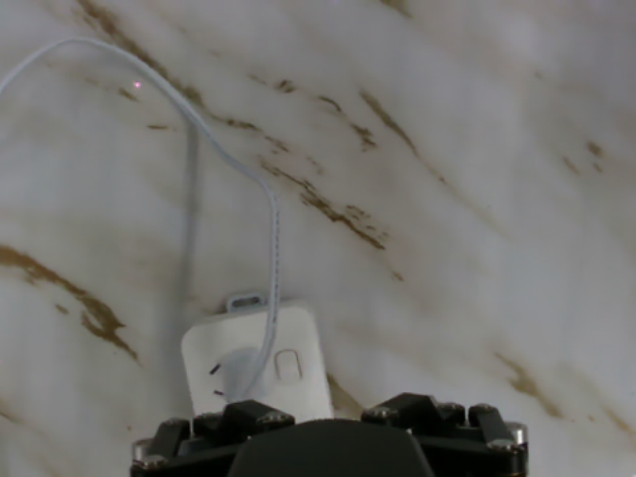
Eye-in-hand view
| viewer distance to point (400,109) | 13.8 in |
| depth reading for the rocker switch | 13.5 in |
